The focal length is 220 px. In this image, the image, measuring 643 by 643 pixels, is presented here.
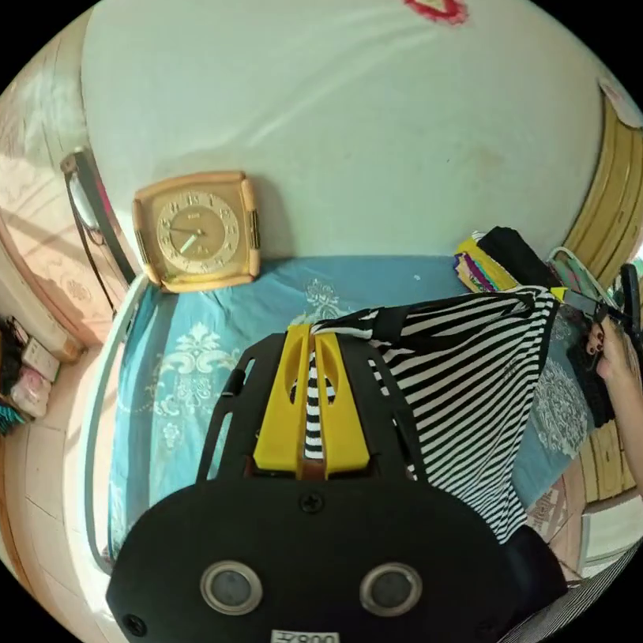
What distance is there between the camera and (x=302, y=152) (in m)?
0.593

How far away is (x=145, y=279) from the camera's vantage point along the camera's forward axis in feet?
2.103

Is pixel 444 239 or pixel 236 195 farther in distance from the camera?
pixel 444 239

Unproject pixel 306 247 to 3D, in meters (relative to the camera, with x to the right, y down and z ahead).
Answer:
(-0.059, -0.290, 0.848)

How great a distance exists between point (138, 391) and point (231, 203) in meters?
0.623

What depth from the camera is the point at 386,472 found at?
0.056 metres

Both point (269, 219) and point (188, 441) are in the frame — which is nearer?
point (188, 441)

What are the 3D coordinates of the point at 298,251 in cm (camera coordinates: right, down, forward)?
(-8.8, -27.7, 85.6)

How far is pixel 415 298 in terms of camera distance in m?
0.762

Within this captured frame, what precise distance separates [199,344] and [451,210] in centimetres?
109.2

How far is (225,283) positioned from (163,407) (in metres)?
0.458

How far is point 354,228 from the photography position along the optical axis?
2.694 feet

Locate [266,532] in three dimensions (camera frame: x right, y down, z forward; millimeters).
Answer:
(-13, 50, 37)

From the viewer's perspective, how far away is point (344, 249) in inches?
34.56

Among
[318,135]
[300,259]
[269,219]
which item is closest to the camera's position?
[318,135]

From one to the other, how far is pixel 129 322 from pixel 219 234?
1.390 feet

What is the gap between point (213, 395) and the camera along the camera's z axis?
494 mm

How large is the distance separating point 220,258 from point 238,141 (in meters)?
0.399

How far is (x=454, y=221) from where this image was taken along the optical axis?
846 millimetres

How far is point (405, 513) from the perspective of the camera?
1.62 inches

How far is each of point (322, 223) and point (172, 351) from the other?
671mm

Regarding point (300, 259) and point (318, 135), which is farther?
point (300, 259)

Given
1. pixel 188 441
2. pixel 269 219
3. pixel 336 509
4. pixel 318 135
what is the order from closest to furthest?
pixel 336 509
pixel 188 441
pixel 318 135
pixel 269 219
